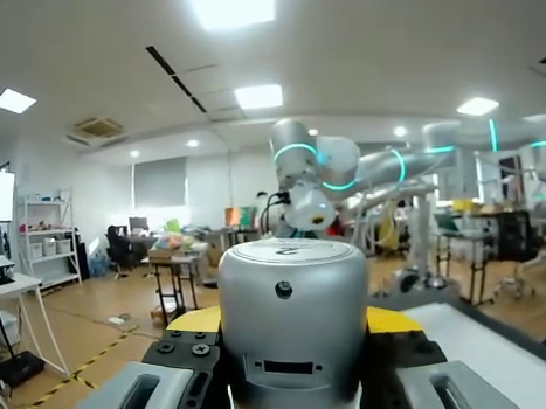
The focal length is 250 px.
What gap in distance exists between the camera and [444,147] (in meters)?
0.602

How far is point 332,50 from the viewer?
2.130 metres

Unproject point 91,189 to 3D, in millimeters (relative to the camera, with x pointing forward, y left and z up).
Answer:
(4153, 3802, 290)

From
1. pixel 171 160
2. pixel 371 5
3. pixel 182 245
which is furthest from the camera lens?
pixel 171 160

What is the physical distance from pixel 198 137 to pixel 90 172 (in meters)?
2.528

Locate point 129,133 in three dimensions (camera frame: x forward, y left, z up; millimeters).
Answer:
(3798, 2618, 1246)

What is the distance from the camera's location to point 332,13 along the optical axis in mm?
1554

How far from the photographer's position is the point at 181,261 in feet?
6.190

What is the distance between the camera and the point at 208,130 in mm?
4020

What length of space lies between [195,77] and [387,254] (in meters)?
4.211

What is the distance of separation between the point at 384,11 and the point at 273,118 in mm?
2630

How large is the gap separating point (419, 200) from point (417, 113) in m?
2.555

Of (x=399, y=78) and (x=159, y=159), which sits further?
(x=159, y=159)

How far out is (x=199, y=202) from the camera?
15.899 feet

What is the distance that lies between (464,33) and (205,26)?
2.395 m

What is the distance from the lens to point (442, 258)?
7.483 feet

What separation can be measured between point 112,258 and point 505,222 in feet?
20.288

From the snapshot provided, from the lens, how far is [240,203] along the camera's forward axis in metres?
4.807

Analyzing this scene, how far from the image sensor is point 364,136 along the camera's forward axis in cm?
472.2

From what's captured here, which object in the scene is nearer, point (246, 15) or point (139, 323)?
point (246, 15)

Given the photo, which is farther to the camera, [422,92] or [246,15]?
[422,92]

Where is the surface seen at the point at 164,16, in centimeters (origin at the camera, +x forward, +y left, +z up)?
(139.4, 90.7, 145.6)

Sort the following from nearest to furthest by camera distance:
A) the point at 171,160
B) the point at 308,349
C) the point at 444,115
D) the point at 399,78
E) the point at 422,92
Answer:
the point at 308,349 → the point at 399,78 → the point at 422,92 → the point at 444,115 → the point at 171,160
